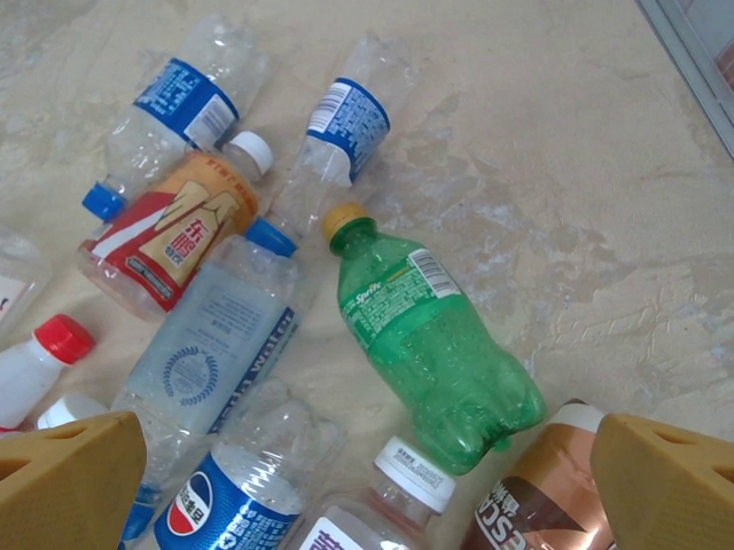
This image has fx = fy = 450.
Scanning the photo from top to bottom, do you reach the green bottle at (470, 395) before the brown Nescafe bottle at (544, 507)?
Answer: yes
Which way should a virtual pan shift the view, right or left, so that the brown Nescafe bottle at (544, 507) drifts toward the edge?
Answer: left
